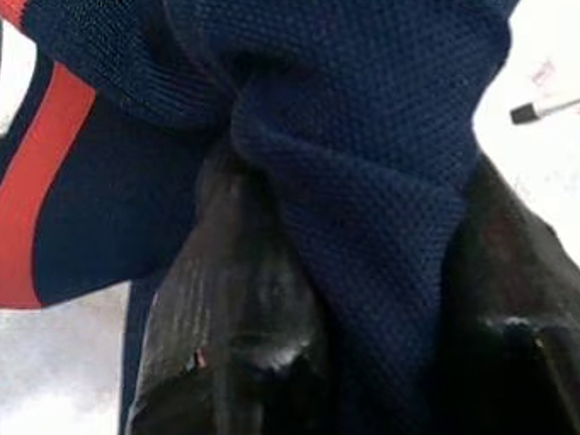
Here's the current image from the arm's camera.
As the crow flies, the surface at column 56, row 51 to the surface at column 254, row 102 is 0.04 metres.
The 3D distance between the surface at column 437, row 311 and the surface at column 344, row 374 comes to 0.01 metres.
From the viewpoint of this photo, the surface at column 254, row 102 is 0.06 metres away.
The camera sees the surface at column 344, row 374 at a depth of 0.06 metres.
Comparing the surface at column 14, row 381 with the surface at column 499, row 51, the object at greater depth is the surface at column 14, row 381.
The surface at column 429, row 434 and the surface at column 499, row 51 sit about 0.04 metres from each other.
